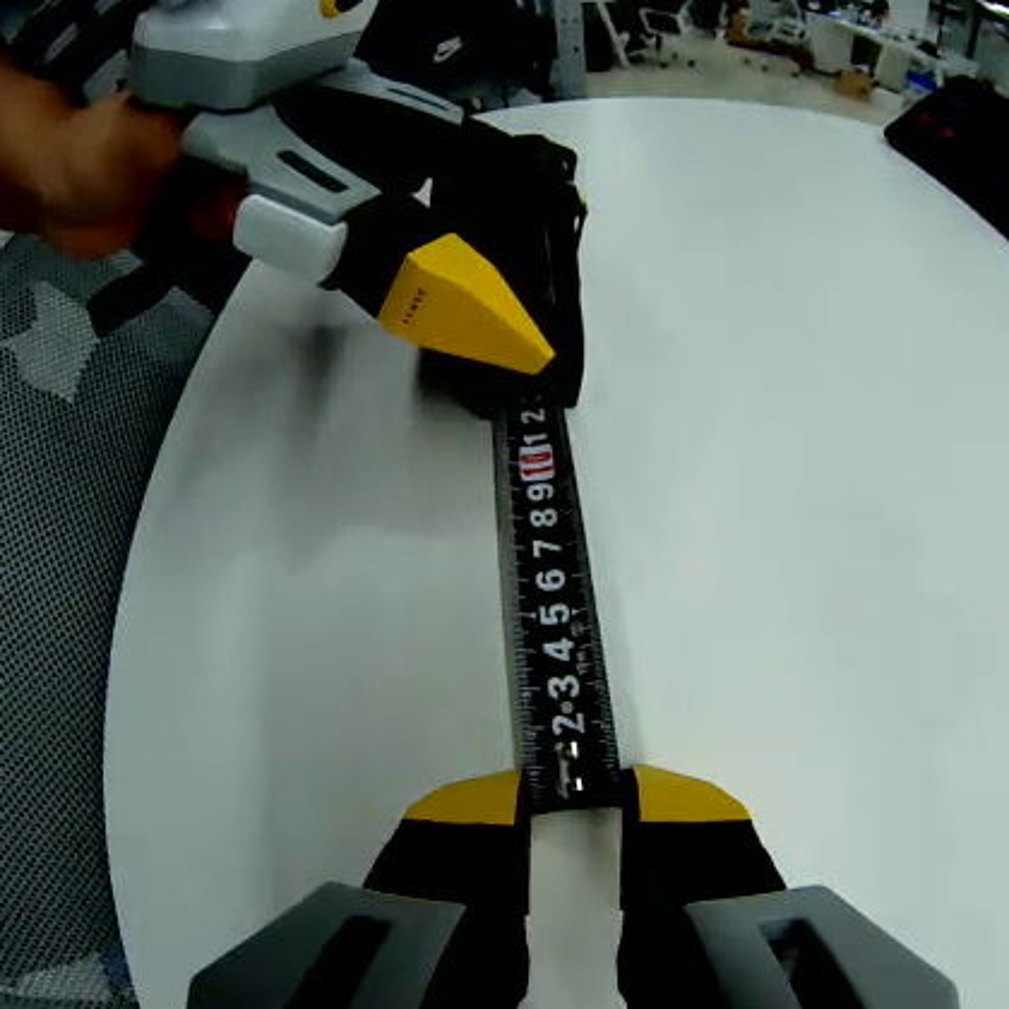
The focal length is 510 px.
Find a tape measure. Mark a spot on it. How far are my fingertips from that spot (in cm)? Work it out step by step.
Where the fingertips would meet: pixel (591, 749), depth: about 12.5 cm
Tape measure: pixel (568, 753), depth: about 10.8 cm
Ahead = object depth - fingertip depth = 10.8 - 12.5 = -1.7 cm
Right of the fingertips: about -0.6 cm
Down from the fingertips: about -0.8 cm
Total distance = sqrt(ahead^2 + right^2 + down^2) = sqrt((-1.7)^2 + (-0.6)^2 + (-0.8)^2) = 2.0 cm
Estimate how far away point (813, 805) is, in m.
0.11
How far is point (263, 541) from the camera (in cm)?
16.8
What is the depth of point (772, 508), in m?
0.15
